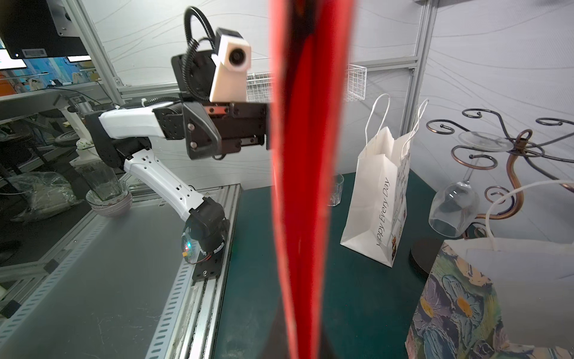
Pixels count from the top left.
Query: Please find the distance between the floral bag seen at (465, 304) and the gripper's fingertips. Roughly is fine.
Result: 26 centimeters away.
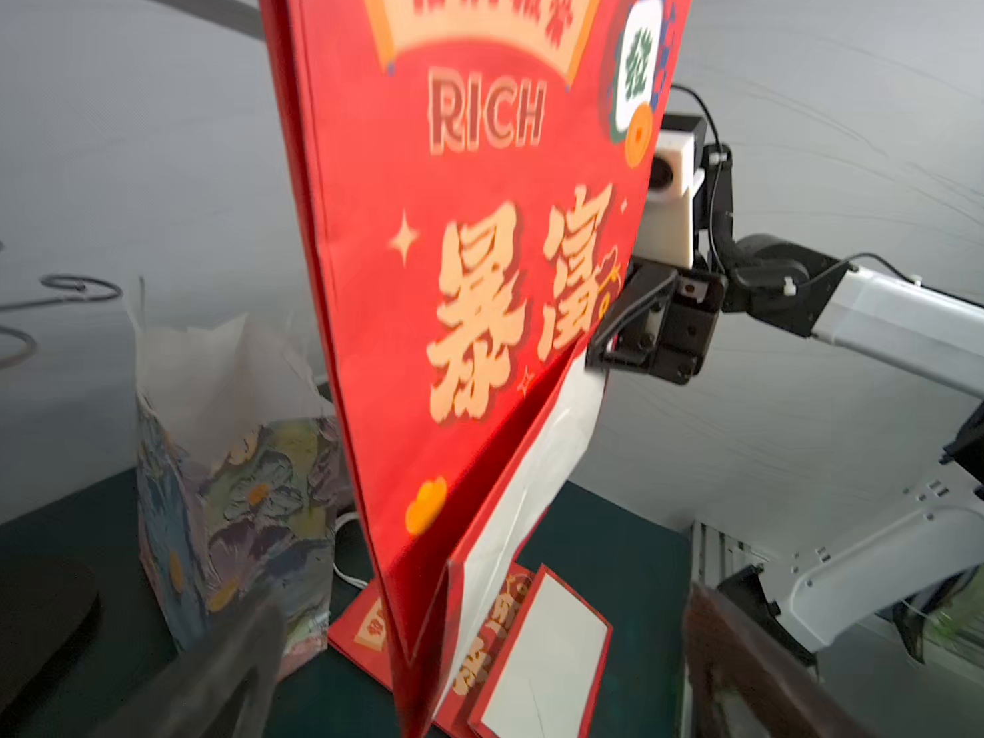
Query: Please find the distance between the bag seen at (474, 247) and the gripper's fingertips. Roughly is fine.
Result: 7 centimeters away.
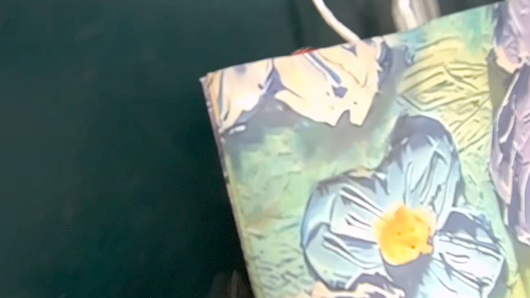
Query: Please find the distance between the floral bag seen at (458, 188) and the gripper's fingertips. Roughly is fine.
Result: 8 centimeters away.
